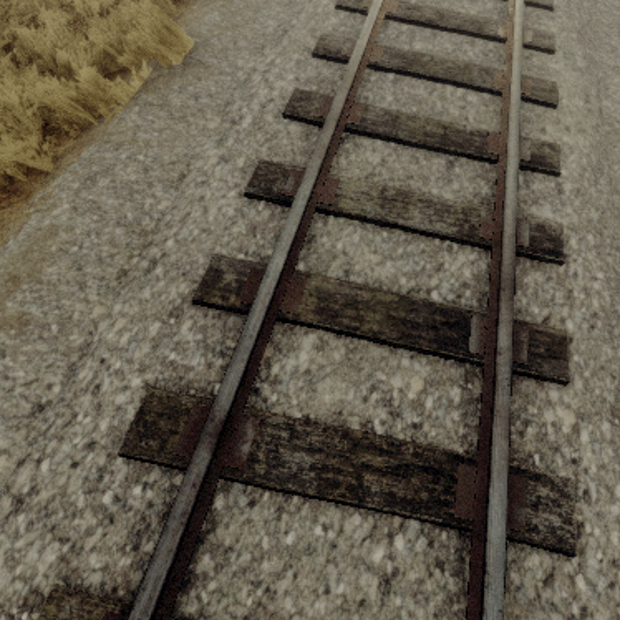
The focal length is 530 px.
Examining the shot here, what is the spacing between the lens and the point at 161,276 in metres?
3.81

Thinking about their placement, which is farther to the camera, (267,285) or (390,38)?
(390,38)

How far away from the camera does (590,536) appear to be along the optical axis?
2.88 metres

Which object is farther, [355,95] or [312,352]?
[355,95]

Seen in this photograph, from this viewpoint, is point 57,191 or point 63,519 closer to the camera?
point 63,519

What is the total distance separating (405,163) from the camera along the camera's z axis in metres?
4.35

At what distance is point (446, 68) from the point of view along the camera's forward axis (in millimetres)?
4987

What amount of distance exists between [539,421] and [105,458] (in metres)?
2.50

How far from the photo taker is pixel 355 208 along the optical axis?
158 inches

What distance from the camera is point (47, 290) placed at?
3895mm

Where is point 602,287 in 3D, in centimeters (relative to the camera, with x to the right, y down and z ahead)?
(223, -17, 375)

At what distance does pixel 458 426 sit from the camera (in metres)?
3.20

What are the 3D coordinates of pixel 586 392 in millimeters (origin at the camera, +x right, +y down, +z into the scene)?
(1799, 530, 3297)

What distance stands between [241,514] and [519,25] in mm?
5304

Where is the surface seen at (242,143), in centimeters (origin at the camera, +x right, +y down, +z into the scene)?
(-55, -142, 448)

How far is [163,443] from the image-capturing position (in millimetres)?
3139

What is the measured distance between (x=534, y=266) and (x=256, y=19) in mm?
4162

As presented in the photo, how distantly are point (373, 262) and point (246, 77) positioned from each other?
8.56 ft

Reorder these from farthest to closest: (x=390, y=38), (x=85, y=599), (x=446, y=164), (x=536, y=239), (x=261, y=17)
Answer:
(x=261, y=17), (x=390, y=38), (x=446, y=164), (x=536, y=239), (x=85, y=599)

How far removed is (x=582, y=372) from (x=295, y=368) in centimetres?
188

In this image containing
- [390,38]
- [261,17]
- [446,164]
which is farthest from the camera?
[261,17]

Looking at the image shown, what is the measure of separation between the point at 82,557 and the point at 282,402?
1.20 meters

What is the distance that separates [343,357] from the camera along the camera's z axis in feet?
11.3
